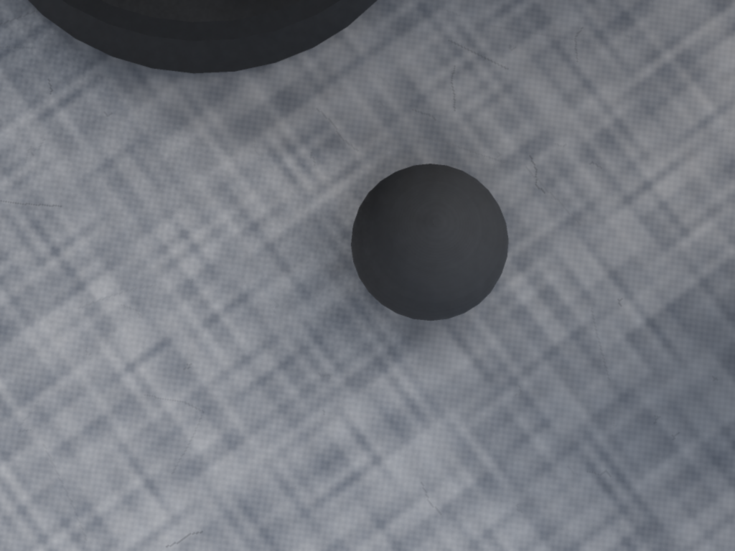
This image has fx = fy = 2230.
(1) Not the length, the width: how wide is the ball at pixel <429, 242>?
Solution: 1.6in
